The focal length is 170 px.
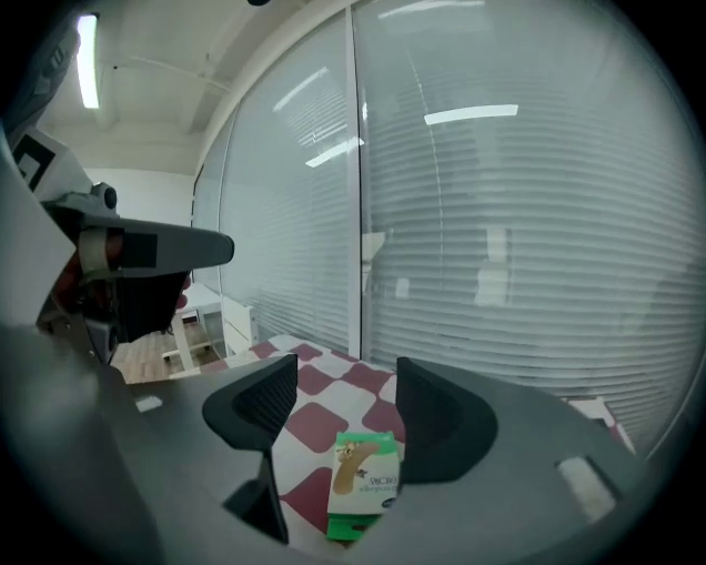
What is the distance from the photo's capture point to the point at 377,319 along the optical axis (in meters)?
0.356

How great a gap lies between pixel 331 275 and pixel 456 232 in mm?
288

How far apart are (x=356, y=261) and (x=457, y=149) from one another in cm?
29.2

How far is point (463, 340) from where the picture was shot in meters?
0.264

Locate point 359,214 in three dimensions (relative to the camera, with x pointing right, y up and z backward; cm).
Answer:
(1.3, 14.2, -33.5)

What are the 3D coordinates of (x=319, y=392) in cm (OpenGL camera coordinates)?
(-5.8, -18.9, -25.5)

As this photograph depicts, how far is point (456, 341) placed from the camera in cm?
27.1

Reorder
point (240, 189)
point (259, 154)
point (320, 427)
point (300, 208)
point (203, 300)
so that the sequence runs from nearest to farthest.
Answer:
point (320, 427)
point (300, 208)
point (259, 154)
point (240, 189)
point (203, 300)

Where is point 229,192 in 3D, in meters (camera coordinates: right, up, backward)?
(-0.722, 0.521, -0.770)

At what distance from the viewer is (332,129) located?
1.149 feet

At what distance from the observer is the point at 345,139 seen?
1.095 ft

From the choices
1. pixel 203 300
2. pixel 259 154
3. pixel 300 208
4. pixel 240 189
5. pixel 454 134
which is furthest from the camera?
pixel 203 300

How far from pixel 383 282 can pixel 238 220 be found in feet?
2.591

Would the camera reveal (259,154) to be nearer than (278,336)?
No

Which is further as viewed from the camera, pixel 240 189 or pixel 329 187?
pixel 240 189

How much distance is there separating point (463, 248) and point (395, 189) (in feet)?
0.555

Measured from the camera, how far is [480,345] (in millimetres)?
247

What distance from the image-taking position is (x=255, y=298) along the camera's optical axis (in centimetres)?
66.5

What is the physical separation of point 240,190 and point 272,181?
0.332 m

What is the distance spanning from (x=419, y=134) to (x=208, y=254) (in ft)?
1.278

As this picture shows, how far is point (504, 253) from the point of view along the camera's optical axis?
0.212 metres

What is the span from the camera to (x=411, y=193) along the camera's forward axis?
0.929 feet
